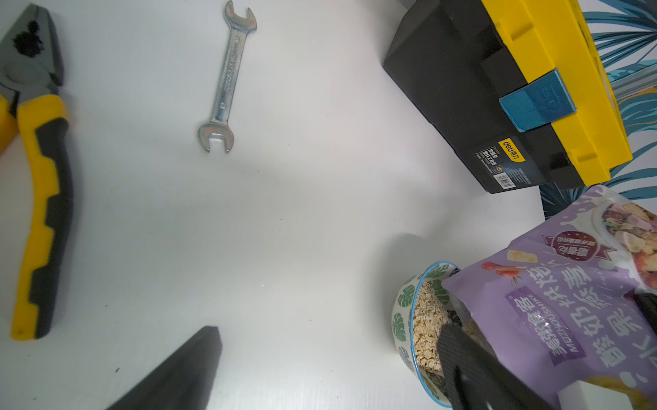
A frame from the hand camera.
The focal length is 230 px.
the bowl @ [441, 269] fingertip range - 198 mm.
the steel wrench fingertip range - 170 mm.
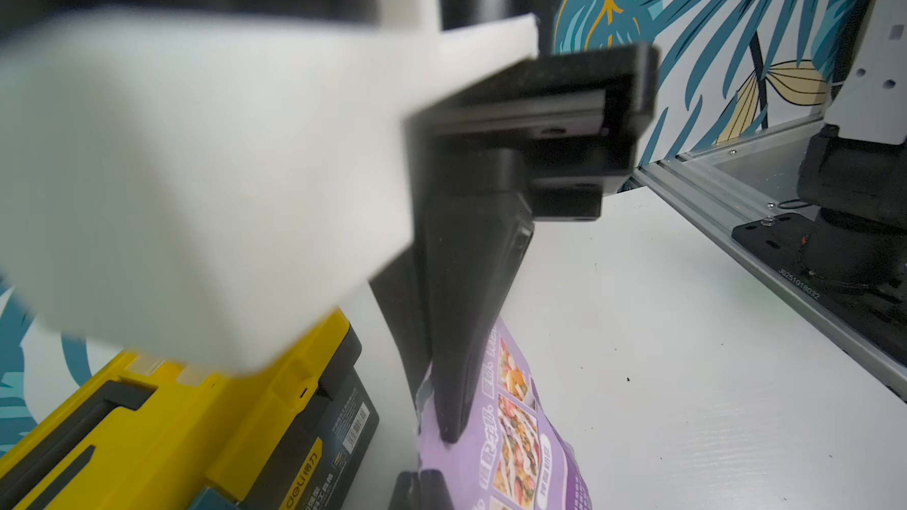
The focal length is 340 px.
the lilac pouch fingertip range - 65 mm.
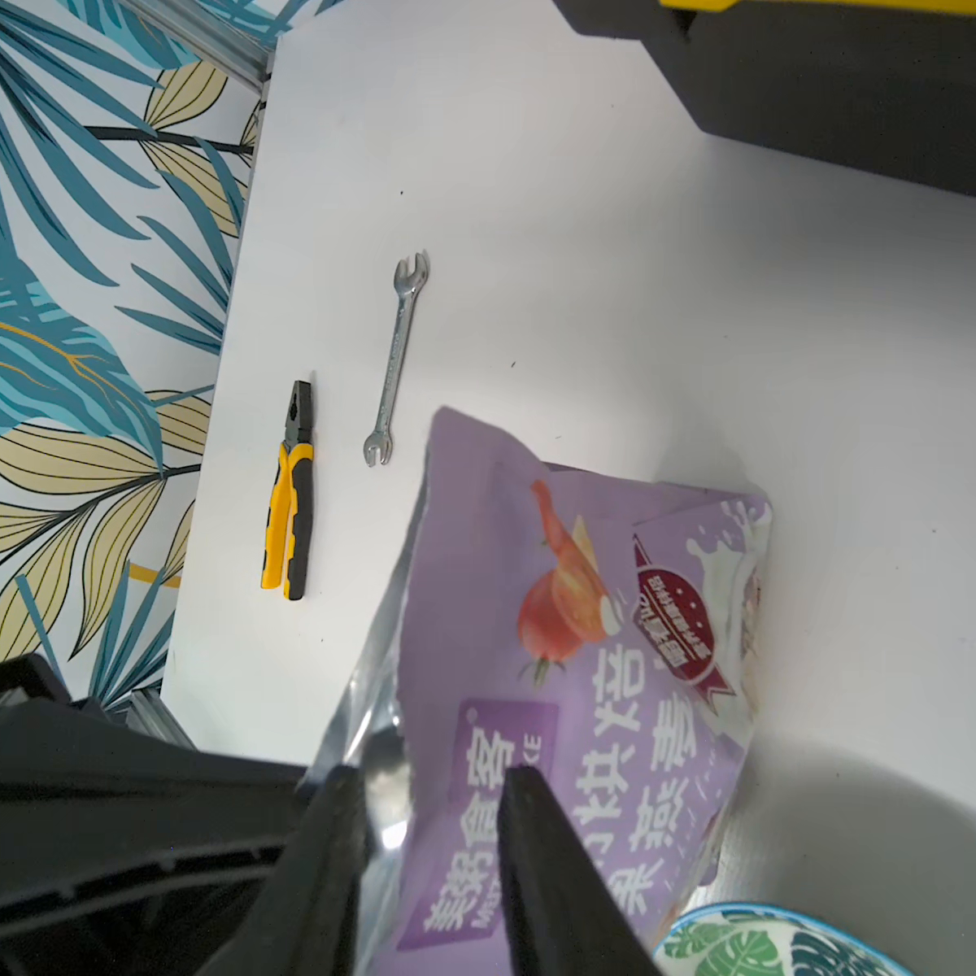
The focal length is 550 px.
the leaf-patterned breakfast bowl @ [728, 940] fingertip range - 210 mm.
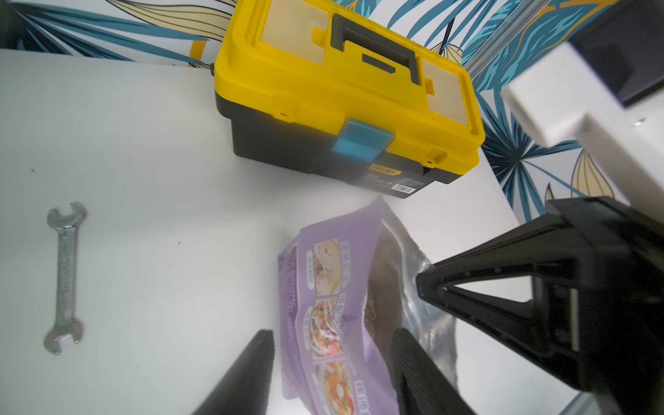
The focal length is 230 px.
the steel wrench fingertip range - 351 mm.
